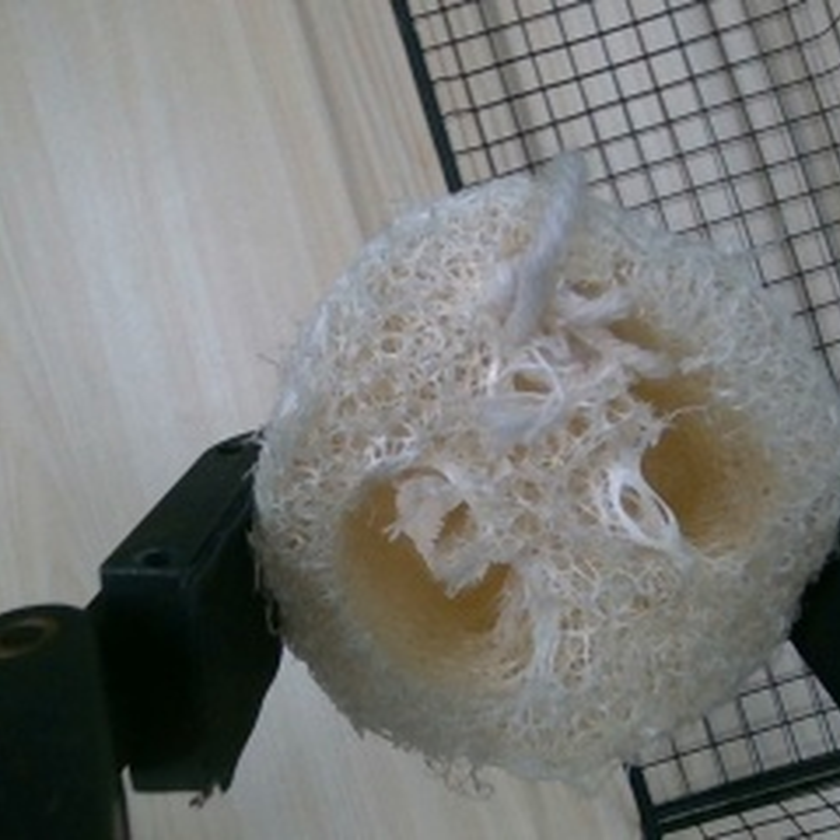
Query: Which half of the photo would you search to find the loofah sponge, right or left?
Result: right
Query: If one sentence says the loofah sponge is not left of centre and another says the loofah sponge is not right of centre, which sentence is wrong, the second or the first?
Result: the second
